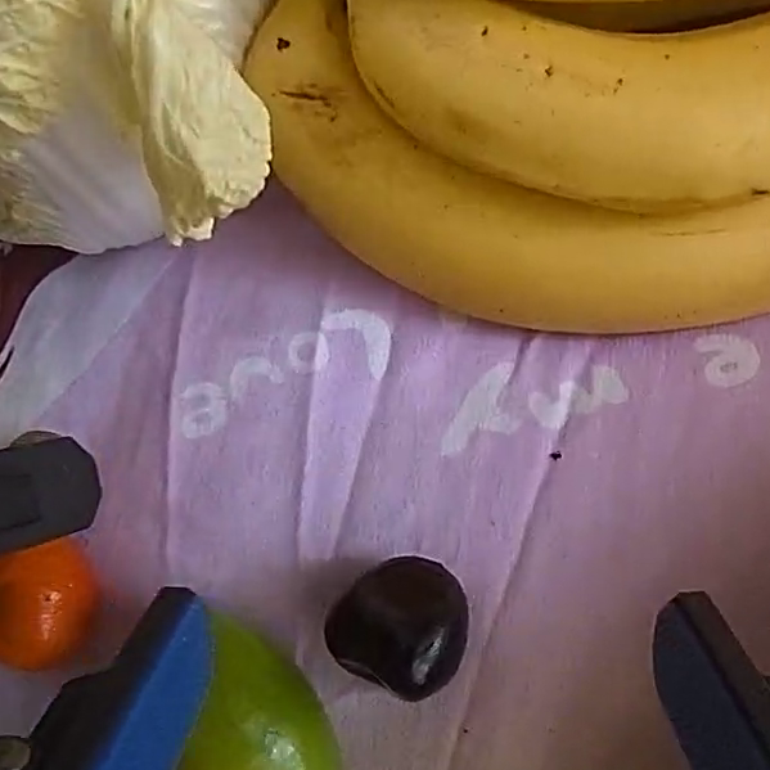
Comparing the dark cherry with the pink cloth, the object at greater depth is the pink cloth.
For the dark cherry, the width is 1in.
Taking depth into account, the green fruit located at x=261, y=744 and the pink cloth located at x=541, y=410 are 4in apart.
The image puts the green fruit at a depth of 6in.
